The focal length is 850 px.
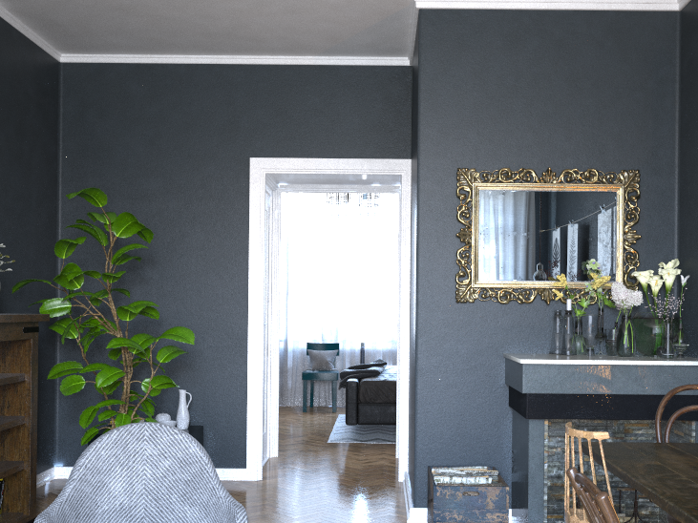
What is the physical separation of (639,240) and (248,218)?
2687 mm

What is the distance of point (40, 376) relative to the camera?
18.9ft

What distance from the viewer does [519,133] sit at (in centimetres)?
487

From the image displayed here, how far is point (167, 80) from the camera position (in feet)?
20.1

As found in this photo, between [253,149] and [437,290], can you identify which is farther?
[253,149]

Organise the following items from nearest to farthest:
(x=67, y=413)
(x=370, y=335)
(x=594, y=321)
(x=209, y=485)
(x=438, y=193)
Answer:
(x=209, y=485), (x=594, y=321), (x=438, y=193), (x=67, y=413), (x=370, y=335)

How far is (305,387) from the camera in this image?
9.90 m

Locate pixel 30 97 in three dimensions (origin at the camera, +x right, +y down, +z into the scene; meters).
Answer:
(-2.07, -1.06, 5.65)

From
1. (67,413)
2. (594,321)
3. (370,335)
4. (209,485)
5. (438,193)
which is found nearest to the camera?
(209,485)

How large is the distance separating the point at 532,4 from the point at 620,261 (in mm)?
1553

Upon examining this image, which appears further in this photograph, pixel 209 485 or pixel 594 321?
pixel 594 321

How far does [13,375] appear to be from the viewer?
14.8 feet

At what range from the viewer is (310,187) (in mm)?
6975

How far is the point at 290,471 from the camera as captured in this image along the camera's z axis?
6233 mm

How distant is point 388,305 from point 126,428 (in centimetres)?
773

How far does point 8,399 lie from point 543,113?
339 centimetres

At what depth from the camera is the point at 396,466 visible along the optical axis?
648 cm

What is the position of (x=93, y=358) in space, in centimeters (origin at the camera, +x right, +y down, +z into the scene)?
(-181, 69, 604)

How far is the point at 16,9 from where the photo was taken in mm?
5254

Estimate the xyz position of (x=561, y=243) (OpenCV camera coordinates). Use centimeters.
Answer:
(122, -10, 481)

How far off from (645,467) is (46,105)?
4.78m

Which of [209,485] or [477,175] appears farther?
[477,175]

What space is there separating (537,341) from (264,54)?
9.31 ft
